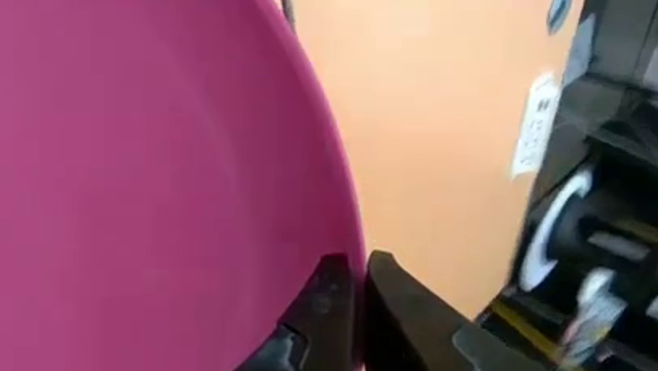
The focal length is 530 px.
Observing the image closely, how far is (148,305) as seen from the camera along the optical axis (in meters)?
0.140

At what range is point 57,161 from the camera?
0.444ft

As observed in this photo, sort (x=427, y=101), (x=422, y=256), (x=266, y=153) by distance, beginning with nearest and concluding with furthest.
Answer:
(x=266, y=153) < (x=427, y=101) < (x=422, y=256)

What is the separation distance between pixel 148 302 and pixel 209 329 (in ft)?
0.064

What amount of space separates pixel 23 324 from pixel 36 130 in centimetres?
5.7

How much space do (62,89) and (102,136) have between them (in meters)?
0.015

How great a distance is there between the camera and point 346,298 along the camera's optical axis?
82mm

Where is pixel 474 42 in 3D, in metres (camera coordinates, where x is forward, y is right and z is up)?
(0.644, 0.173, 0.171)

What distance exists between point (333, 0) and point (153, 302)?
343 mm

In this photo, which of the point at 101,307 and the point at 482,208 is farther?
the point at 482,208

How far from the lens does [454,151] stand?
0.721m

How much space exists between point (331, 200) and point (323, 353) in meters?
0.050

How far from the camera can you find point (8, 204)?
0.455 feet

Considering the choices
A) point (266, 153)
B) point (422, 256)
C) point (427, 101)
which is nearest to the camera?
point (266, 153)

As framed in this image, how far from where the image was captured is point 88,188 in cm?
13.7

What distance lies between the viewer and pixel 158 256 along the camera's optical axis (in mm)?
137

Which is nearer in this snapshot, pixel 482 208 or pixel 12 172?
pixel 12 172

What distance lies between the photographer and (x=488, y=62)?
699 millimetres

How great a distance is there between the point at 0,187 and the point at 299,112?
9.0 cm

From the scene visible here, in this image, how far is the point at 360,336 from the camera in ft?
0.305

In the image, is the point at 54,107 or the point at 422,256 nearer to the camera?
the point at 54,107

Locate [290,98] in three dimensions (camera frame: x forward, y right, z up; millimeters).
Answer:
(109, -8, 18)

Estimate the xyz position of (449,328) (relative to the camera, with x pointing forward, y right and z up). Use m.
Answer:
(0.072, 0.016, -0.019)
